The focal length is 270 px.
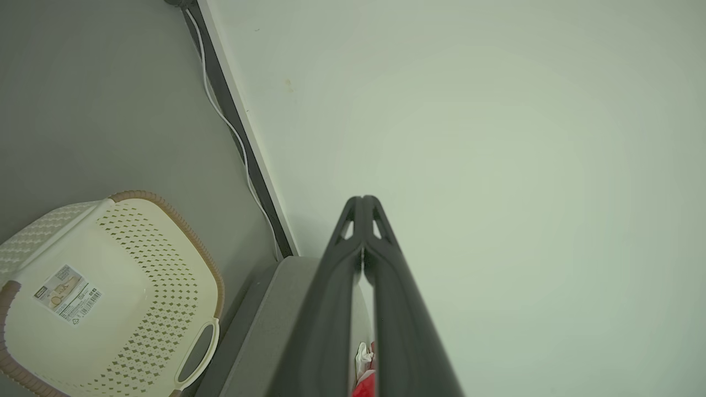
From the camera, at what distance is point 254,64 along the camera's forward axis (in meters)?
0.544

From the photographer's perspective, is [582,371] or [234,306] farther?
[582,371]

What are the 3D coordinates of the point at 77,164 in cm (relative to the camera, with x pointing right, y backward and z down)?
(-36.6, -34.4, -3.5)

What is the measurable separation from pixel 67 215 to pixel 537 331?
4.067 ft

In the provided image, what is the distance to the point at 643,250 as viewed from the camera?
0.639 meters

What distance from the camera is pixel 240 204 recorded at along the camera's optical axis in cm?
67.8

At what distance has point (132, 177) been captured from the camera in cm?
41.6

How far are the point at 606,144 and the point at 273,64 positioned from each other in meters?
0.675

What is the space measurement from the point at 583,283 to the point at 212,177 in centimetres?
101.8

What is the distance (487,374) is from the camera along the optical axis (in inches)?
45.12

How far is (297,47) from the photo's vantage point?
1.674ft

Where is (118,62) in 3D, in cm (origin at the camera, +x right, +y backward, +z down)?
(-35.2, -39.2, -19.4)

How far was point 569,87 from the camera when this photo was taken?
462 millimetres

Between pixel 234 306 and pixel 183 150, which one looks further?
pixel 234 306

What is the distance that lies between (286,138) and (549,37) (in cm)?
53.8

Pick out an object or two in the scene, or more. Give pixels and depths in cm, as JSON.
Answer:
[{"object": "white wall", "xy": [496, 138], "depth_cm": 54.6}]

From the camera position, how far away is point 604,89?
0.451m

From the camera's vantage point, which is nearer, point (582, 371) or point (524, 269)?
point (524, 269)
